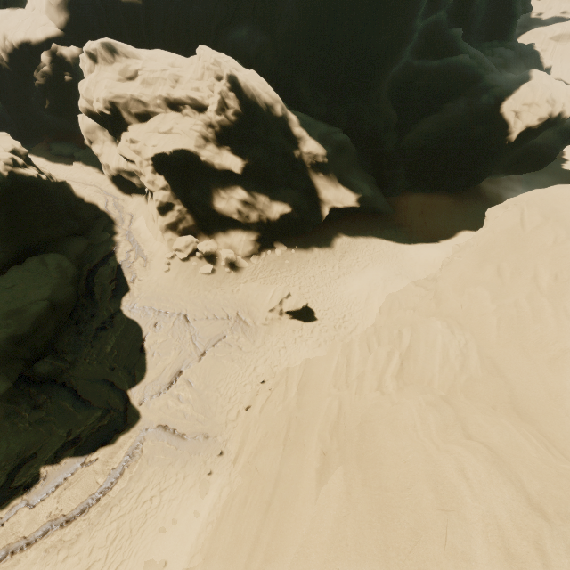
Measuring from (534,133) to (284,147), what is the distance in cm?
2442

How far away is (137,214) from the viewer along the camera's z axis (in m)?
25.4

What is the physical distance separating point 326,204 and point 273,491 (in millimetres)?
21967

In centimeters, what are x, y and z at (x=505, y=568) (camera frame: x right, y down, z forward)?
(309, 398, 399)

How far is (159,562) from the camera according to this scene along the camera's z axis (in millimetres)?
9883

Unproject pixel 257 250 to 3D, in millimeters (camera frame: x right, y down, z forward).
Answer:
(-2164, -2731, 22703)

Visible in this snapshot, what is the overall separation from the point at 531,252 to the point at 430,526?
1228 cm

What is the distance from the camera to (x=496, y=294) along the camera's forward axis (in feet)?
38.8

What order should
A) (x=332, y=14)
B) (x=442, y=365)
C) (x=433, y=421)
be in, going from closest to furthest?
1. (x=433, y=421)
2. (x=442, y=365)
3. (x=332, y=14)

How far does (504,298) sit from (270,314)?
12.1m

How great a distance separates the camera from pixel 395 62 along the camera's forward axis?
1170 inches

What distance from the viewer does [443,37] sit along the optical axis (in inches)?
1286

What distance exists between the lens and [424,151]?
30.4 metres

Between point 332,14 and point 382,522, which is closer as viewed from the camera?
point 382,522

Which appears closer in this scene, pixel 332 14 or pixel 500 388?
pixel 500 388

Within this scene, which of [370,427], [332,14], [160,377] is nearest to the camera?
[370,427]

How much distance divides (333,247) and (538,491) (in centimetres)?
2216

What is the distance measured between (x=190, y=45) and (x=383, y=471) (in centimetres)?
3615

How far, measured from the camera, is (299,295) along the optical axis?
19.5 m

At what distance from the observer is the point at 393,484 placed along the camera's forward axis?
19.0ft

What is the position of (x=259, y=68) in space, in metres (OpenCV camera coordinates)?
(-2.44, -20.83, 27.38)

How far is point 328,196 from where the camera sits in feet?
84.3

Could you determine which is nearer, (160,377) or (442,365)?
(442,365)
